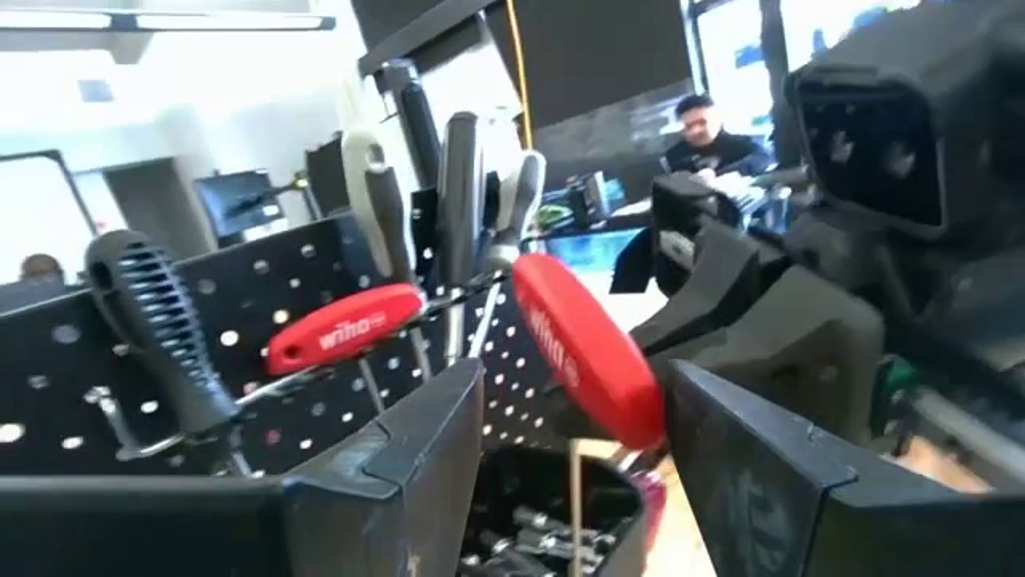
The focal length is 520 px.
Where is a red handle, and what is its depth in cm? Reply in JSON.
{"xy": [361, 319], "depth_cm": 24.4}
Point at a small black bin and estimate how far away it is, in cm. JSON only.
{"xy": [521, 473], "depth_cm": 33.6}
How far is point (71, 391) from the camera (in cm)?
18.8
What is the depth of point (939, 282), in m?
0.130
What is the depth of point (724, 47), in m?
3.235
